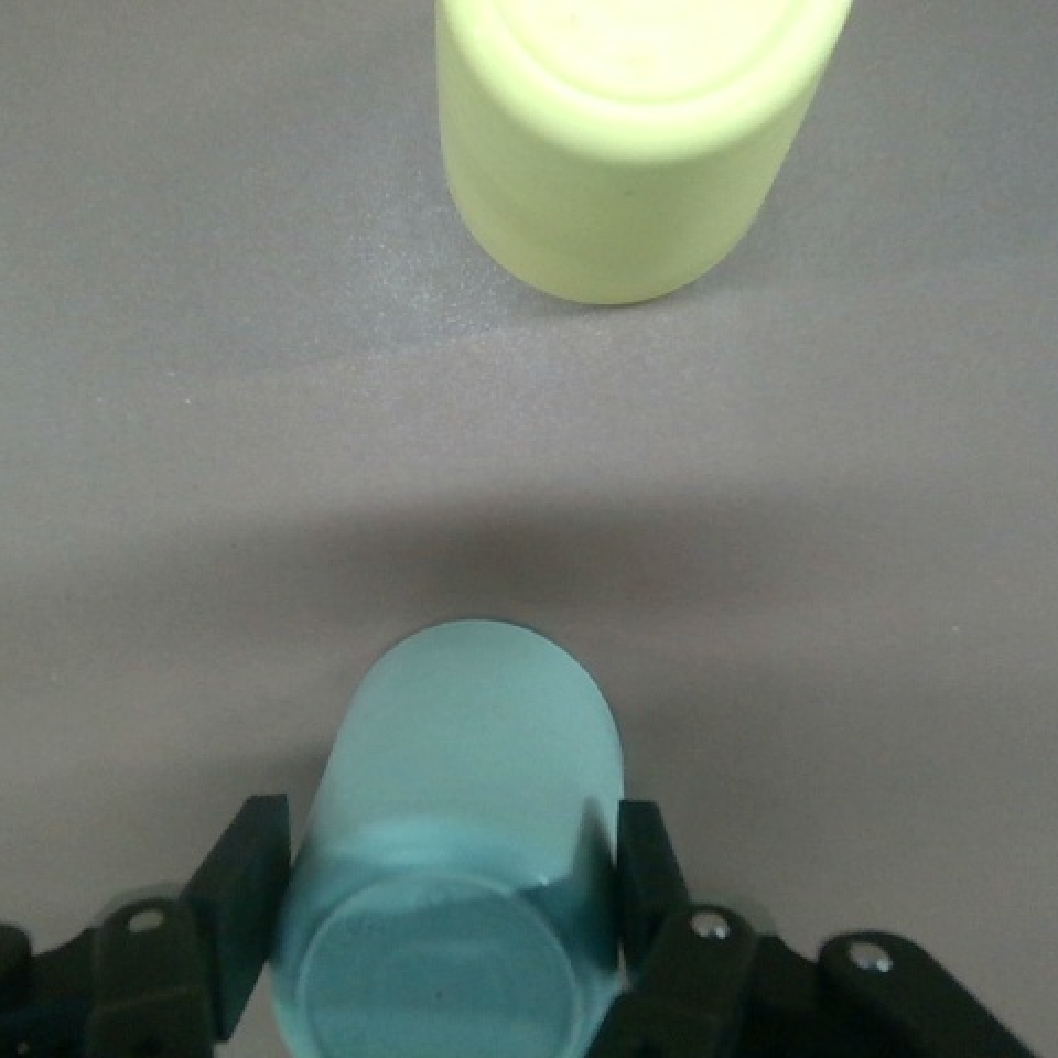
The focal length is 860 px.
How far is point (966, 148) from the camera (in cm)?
18.8
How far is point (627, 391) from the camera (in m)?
0.198
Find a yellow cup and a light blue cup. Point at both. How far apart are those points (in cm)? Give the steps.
Yellow cup: at (620, 131), depth ≈ 11.4 cm
Light blue cup: at (448, 931), depth ≈ 12.3 cm
Difference across the image ≈ 11.4 cm
Depth difference = 12.3 − 11.4 = 0.9 cm
Total distance = √(difference across the image² + depth difference²) = √(11.4² + 0.9²) = 11.4 cm
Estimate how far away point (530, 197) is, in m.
0.142
